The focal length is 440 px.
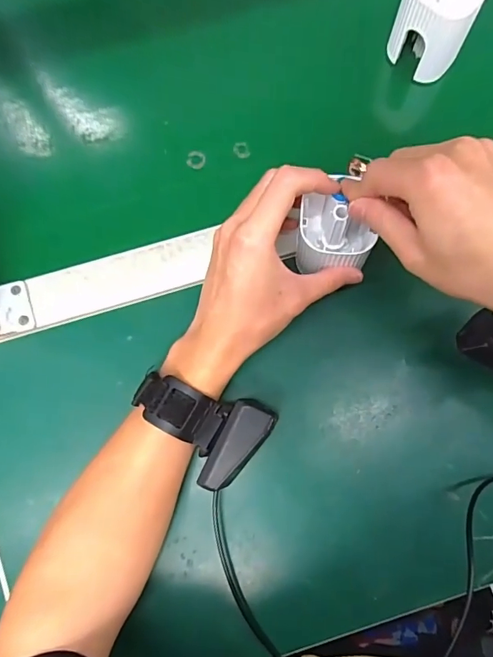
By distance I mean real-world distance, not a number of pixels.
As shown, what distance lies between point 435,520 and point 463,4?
1.274 ft

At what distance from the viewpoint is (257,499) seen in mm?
340

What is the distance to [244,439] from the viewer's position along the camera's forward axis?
0.994ft

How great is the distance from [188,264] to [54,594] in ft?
0.82

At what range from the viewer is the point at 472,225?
0.23 meters

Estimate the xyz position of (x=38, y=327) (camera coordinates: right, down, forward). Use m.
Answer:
(-0.162, 0.002, 0.369)

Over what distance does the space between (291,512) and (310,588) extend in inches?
2.37

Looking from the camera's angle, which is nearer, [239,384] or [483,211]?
[483,211]

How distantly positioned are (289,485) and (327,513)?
0.04 meters

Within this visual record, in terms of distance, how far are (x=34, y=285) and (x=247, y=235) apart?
0.19m

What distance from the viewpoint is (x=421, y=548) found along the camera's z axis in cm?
31.7

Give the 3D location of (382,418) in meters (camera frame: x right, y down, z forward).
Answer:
(0.110, 0.072, 0.341)

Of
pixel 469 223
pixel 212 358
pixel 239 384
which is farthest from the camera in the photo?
pixel 239 384

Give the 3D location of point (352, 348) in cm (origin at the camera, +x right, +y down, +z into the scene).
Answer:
(8.5, 1.7, 35.0)

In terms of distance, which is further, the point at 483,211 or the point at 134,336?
the point at 134,336

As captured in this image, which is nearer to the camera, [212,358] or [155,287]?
[212,358]

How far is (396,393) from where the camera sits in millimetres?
344

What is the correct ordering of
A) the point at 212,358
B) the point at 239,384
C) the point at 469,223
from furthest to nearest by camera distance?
the point at 239,384 → the point at 212,358 → the point at 469,223

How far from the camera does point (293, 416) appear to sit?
0.35m

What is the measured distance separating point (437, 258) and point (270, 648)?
30.1cm

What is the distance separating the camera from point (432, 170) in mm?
230

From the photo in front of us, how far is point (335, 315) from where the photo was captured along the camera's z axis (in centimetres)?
35.1

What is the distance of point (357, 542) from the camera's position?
32.5cm
